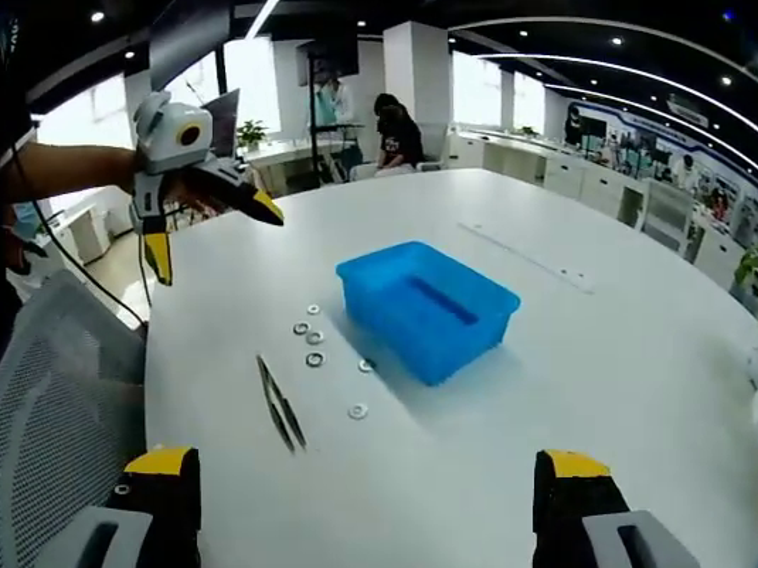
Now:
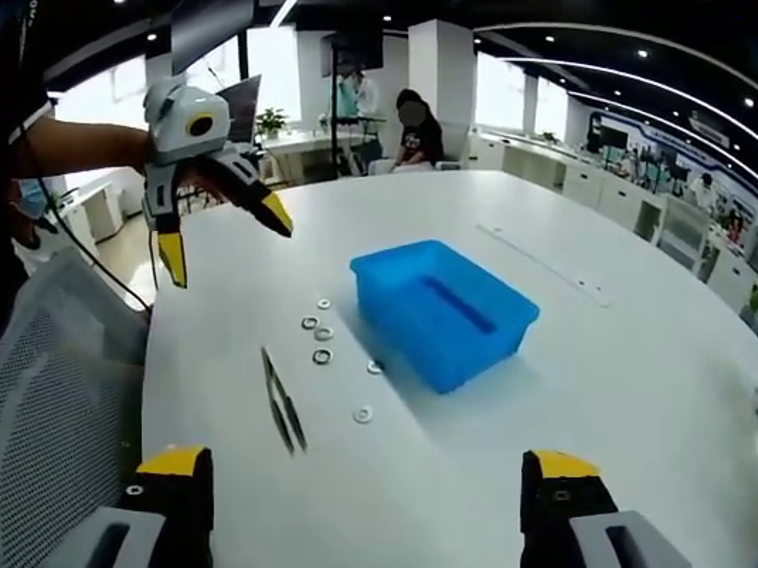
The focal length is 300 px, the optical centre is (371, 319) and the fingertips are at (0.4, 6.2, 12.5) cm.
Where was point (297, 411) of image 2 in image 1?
[294, 412]
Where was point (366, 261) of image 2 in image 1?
[351, 265]
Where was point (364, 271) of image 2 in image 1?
[350, 275]
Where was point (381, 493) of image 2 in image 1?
[379, 485]
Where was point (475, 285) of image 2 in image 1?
[458, 281]
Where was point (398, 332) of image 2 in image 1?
[386, 331]
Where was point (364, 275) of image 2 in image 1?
[350, 279]
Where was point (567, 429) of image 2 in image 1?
[555, 416]
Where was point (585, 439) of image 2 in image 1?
[575, 423]
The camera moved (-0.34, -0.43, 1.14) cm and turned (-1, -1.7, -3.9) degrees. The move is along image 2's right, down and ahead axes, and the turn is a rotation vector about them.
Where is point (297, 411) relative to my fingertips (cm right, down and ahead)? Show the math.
In image 1: (294, 412)
Lens distortion: too large to triangulate
Depth by eye ≈ 23.2 cm
Right of the camera ≈ -6.1 cm
Down from the camera ≈ 7.5 cm
Offset = (right, down, depth) - fingertips = (-6.1, 7.5, 23.2) - (0.4, 6.2, 12.5) = (-6.5, 1.3, 10.7) cm
Between the fingers? no
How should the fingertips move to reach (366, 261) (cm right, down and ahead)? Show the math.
In image 1: (351, 265)
Lens distortion: small
Without the rotation = (351, 265) rotated by (1, 1.7, 3.9) degrees = (364, 259)
Disparity in x = 364 - 366 = -2 px, too small to triangulate
Depth by eye ≈ 32.2 cm
Right of the camera = (x - centre x) · depth / focal length = (366 - 371) · 32.2 / 300 = -0.5 cm
Down from the camera = (y - centre y) · depth / focal length = (261 - 319) · 32.2 / 300 = -6.2 cm
Offset = (right, down, depth) - fingertips = (-0.5, -6.2, 32.2) - (0.4, 6.2, 12.5) = (-0.9, -12.4, 19.7) cm
Between the fingers? no
